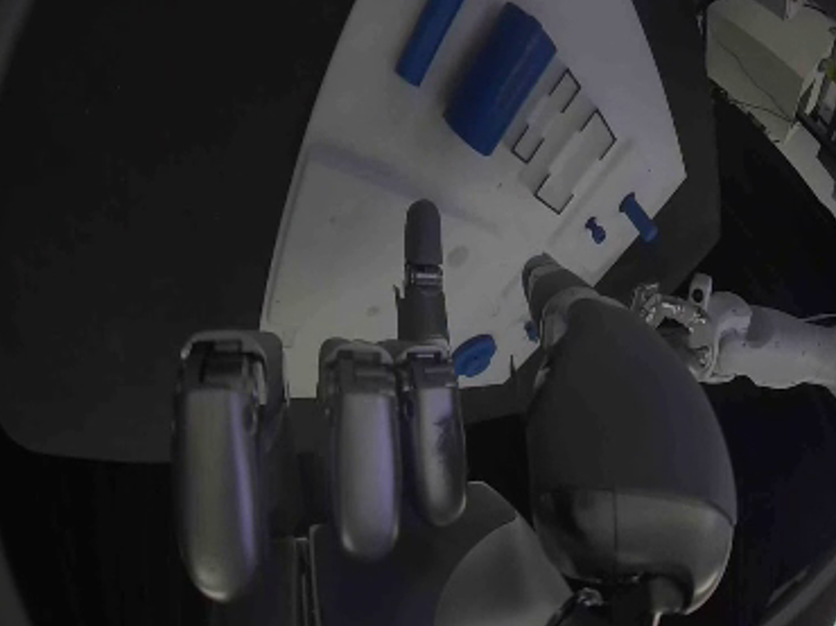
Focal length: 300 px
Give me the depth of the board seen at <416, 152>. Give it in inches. Around 6.7 in.
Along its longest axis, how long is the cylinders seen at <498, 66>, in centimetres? Around 5.9 cm.
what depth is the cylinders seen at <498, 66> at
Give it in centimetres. Around 12.7 cm.
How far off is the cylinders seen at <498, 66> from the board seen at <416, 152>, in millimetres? Around 65 mm.
